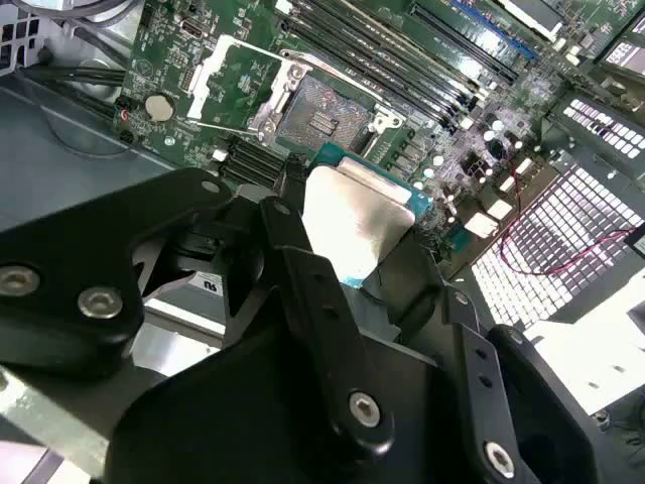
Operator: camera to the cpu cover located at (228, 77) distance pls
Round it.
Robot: 11 inches
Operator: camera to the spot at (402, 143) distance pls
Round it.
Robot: 12 inches
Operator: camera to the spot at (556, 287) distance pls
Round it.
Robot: 10 inches
